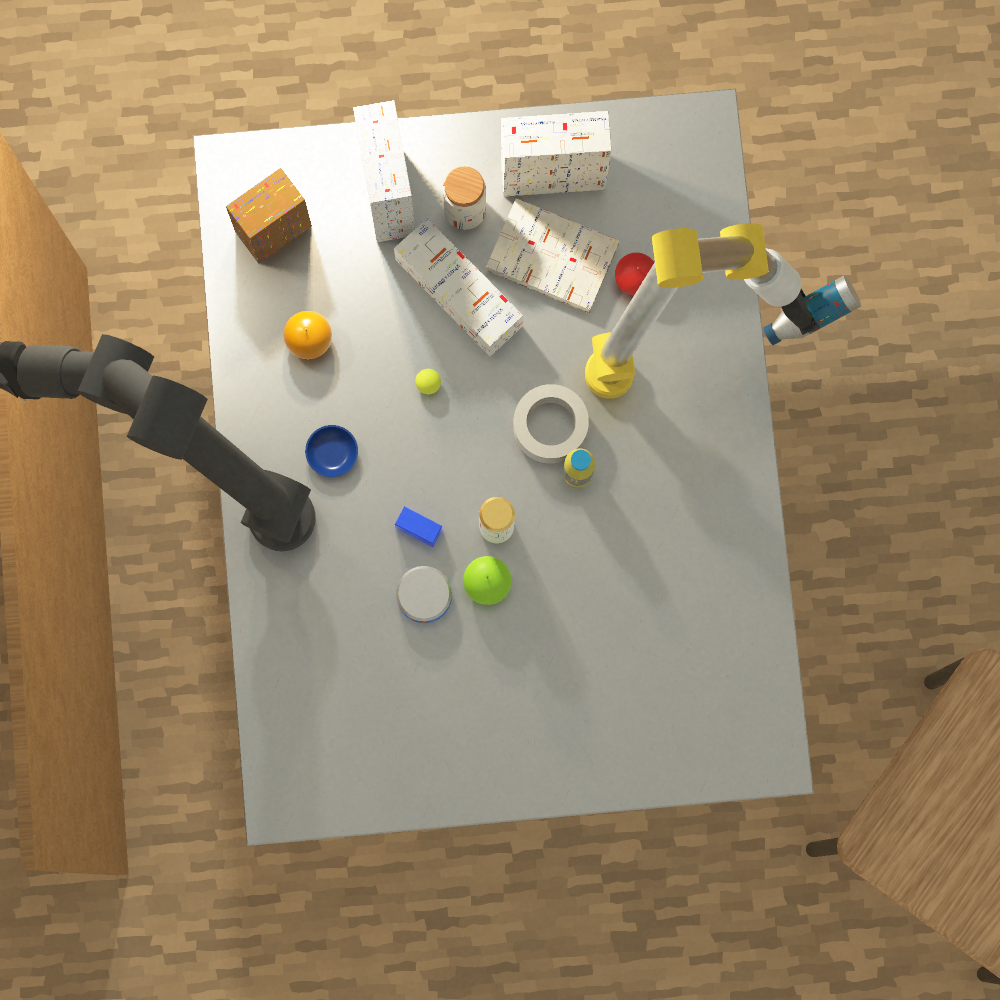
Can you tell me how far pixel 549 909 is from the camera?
460.9 centimetres

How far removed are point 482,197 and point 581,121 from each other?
195mm

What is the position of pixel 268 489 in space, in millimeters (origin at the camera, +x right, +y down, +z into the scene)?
(-334, -15, 3650)

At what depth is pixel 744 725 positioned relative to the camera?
12.687 ft

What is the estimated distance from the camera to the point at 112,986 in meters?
4.583

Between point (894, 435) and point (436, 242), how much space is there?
1221 mm

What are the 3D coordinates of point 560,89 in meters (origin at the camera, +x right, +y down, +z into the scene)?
(0.116, -0.786, 4.848)

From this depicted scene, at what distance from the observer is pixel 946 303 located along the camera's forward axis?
15.709 ft

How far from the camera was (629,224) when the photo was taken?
13.083 ft

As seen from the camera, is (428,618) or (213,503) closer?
(428,618)

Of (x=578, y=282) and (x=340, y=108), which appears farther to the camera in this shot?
(x=340, y=108)

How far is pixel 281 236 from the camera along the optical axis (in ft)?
12.867

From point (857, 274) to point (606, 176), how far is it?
1016mm

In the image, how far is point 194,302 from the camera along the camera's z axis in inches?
188.17

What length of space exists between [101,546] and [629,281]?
1.256 metres

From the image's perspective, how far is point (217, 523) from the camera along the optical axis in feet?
15.468

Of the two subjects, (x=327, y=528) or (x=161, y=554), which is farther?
(x=161, y=554)
